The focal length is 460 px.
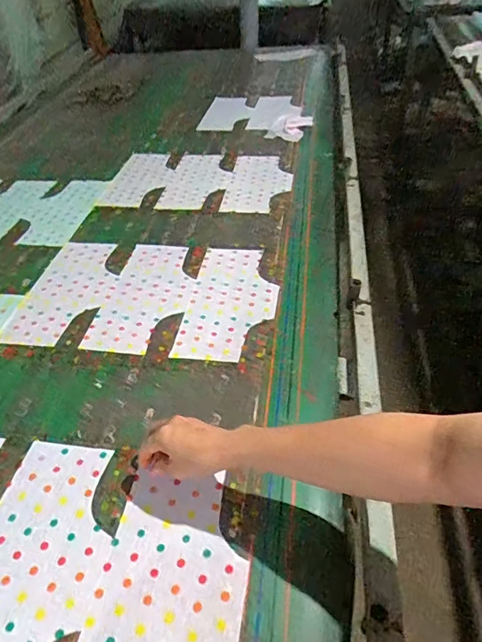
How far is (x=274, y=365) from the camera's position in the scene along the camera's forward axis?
76.2cm

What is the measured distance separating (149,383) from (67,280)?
13.70 inches

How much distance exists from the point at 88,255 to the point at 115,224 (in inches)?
5.98

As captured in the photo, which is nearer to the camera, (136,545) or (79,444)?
(136,545)

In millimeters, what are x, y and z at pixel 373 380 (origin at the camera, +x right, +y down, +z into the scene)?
(216, 97, 758)

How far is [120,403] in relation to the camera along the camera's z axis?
0.73 meters

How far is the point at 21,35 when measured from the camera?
234.3cm

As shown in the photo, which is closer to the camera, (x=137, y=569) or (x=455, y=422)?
(x=455, y=422)

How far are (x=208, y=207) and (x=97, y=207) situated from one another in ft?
0.95

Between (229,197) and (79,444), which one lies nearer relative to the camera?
(79,444)

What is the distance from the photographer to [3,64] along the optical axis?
2.04 meters

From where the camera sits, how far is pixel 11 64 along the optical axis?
2092mm

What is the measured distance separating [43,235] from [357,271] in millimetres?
726

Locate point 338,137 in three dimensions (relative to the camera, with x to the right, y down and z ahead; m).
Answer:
(0.298, -0.565, 1.428)

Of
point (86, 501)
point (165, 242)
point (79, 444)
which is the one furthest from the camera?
point (165, 242)

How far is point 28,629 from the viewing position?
0.50m

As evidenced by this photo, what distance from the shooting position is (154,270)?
0.97 meters

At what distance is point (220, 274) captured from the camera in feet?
3.09

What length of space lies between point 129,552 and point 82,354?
358 mm

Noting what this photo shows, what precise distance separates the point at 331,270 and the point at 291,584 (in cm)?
58.7

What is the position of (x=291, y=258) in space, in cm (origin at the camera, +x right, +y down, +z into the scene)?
(10.6, -13.0, 97.0)

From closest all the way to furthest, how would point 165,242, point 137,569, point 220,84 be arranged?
point 137,569
point 165,242
point 220,84

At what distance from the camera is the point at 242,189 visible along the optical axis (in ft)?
3.91
